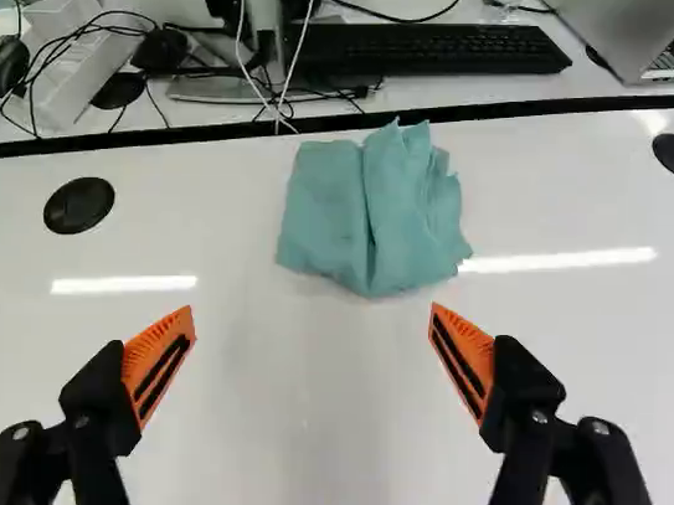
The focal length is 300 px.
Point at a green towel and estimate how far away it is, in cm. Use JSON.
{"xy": [375, 207], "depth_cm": 33.2}
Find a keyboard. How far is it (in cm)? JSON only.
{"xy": [337, 50], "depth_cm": 45.0}
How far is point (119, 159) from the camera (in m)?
0.413
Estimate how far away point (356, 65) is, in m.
0.441
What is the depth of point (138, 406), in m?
0.123
